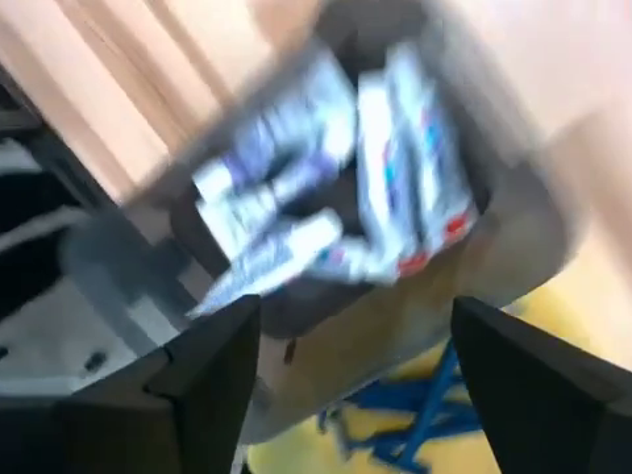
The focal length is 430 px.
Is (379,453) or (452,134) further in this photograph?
(379,453)

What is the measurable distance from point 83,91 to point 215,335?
9.46 inches

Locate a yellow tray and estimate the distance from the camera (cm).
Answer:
(461, 450), 28.2 cm

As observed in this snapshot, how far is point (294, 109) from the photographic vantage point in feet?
0.762

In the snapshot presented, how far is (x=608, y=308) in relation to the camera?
250 millimetres

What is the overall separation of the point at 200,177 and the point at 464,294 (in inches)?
6.14

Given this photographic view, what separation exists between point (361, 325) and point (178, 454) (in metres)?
0.194

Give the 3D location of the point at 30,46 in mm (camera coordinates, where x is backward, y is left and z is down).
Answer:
(-255, 171, -114)

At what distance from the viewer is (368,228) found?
23.7 cm

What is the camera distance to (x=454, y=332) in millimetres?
104

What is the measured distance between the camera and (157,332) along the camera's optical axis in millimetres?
227

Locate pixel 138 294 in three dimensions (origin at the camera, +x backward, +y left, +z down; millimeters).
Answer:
(-230, 95, 31)

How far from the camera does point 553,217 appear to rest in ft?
0.548

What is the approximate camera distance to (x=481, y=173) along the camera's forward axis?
23.8 centimetres

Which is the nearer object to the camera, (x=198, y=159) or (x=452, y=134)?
(x=452, y=134)

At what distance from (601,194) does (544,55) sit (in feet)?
0.265

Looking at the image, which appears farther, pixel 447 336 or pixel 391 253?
pixel 391 253

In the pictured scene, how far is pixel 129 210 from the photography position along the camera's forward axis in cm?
22.8
